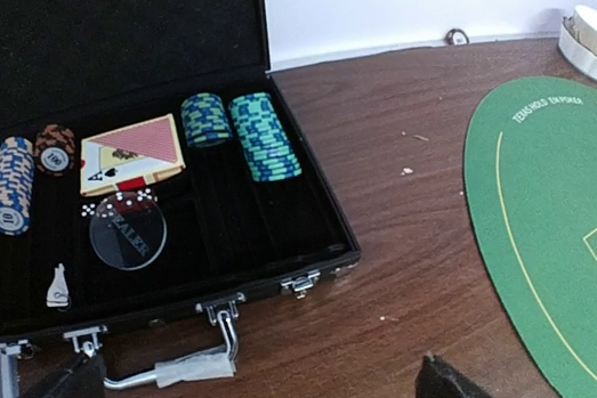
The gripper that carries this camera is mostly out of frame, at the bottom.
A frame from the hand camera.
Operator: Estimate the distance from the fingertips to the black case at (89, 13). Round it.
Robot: About 13 inches.
